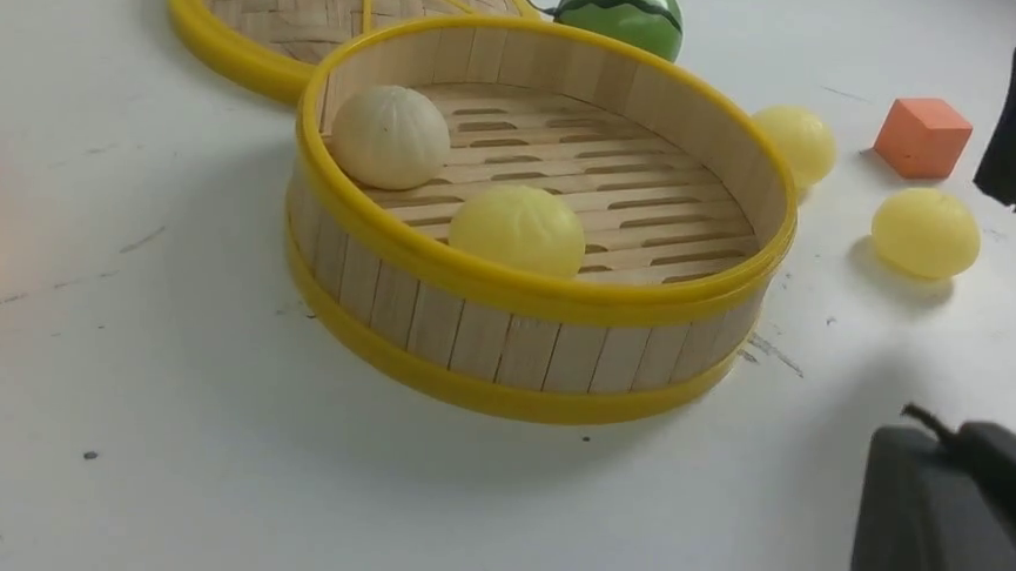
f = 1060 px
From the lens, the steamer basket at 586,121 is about 53.5cm away.
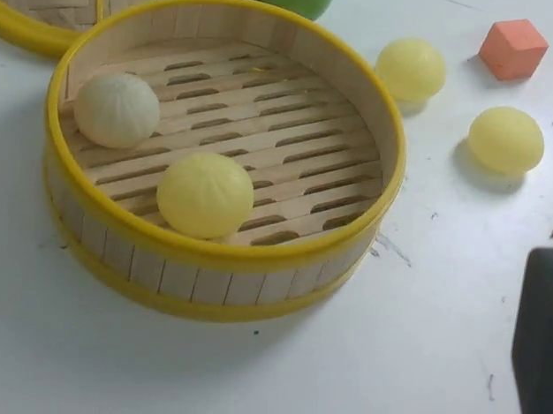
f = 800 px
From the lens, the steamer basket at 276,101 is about 53.4cm away.
